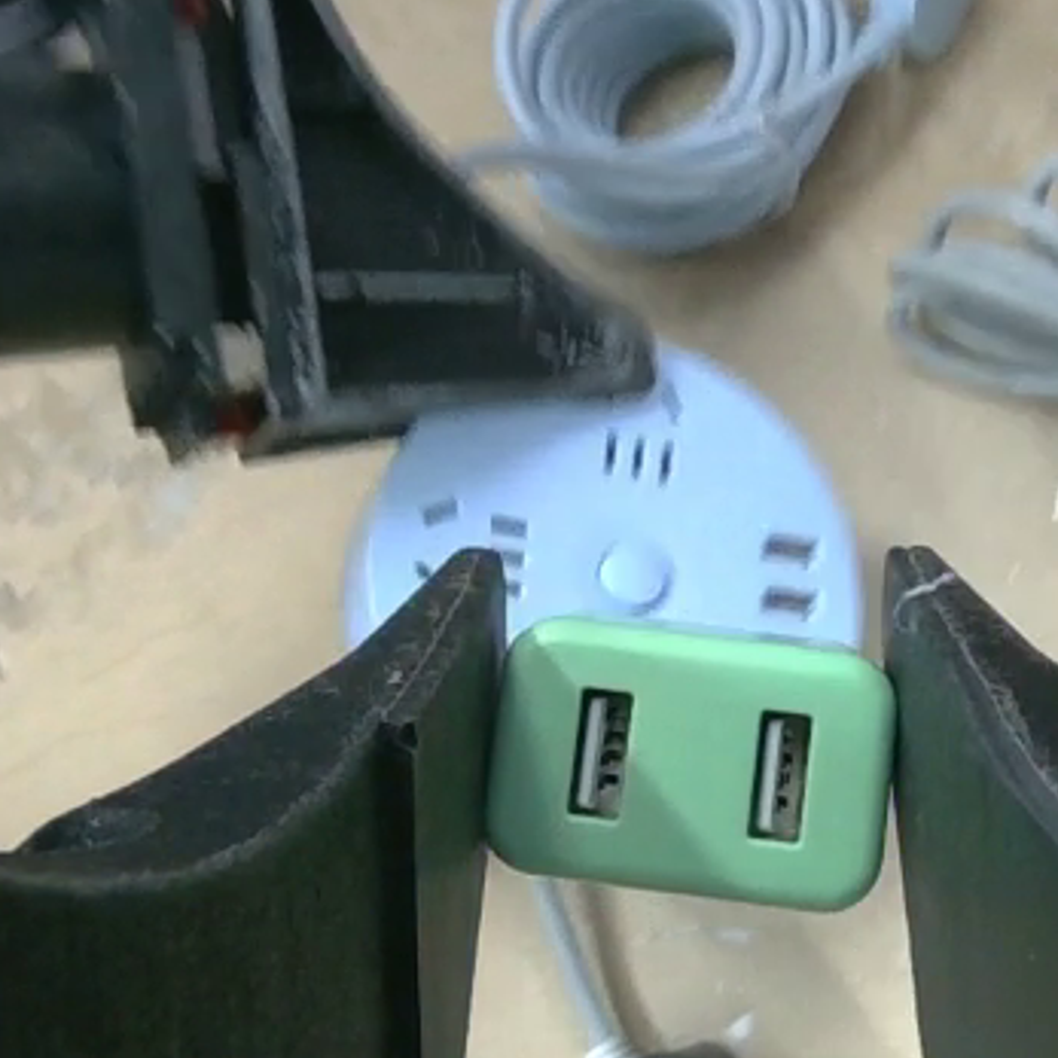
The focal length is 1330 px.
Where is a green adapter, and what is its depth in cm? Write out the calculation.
Pixel: (690, 757)
Endpoints: (675, 892), (710, 633)
Size in the image = √((710 - 675)² + (892 - 633)²) = 261 px
True size ≈ 2.4 cm
Distance from the camera = focal length · true size / size in the image = 1330 · 2.4 / 261 = 12.2 cm
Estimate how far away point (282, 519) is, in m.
0.437
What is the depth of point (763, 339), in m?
0.399
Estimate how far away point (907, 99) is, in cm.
41.3
